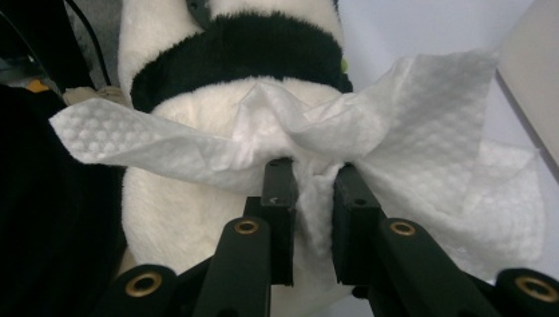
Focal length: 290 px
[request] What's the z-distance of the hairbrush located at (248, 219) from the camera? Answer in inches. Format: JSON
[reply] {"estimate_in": null}
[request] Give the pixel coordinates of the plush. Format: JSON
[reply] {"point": [242, 44]}
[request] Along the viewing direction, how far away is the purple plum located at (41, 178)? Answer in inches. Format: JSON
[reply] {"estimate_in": null}
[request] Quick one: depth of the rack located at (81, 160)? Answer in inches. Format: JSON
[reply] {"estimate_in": null}
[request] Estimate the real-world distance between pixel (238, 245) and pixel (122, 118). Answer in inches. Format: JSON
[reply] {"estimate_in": 2.0}
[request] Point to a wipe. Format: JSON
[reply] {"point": [408, 113]}
